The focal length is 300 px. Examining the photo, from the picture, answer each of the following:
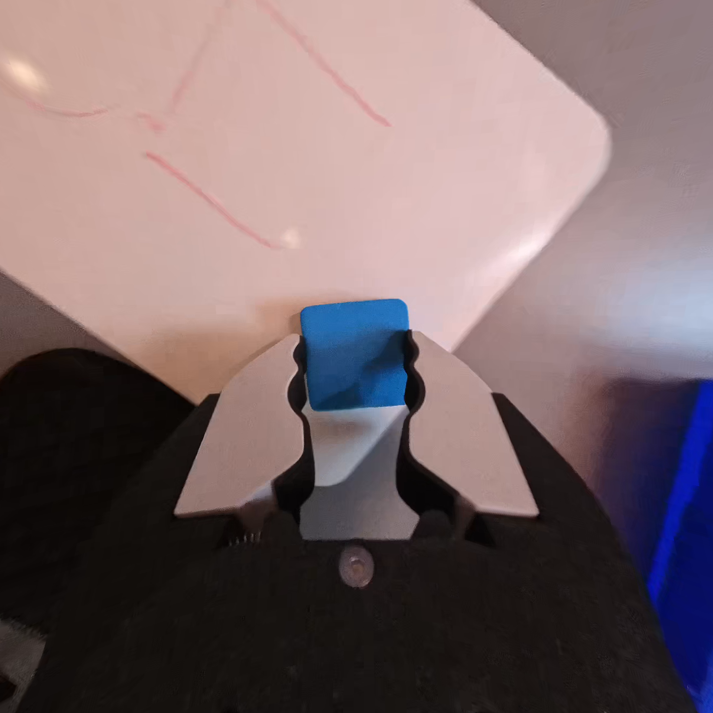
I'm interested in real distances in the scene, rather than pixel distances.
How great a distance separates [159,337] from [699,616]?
28.7 centimetres

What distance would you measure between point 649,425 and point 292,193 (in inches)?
8.72

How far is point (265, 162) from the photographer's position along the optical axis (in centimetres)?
14.7

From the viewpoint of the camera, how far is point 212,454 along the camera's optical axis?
7.3cm

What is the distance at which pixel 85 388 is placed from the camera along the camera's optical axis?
0.153 metres

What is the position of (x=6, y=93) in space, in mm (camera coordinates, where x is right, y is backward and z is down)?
(-173, -148, -130)

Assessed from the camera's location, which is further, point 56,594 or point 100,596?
point 56,594

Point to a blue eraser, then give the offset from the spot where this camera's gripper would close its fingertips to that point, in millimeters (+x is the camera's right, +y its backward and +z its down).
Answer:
(353, 355), offset (-1, 8, 8)

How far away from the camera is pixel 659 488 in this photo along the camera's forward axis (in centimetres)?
16.5

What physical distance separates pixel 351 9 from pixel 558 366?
0.640ft

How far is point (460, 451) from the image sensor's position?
74 mm

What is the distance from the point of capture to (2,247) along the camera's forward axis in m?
0.161

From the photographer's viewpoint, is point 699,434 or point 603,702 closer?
point 603,702

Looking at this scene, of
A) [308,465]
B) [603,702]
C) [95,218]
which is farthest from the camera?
[95,218]

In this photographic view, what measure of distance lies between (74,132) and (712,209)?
311 mm

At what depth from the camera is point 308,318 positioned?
0.136m

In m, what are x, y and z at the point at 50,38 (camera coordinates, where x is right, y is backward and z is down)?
(-0.146, -0.142, -0.152)

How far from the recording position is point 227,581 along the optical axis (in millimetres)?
48
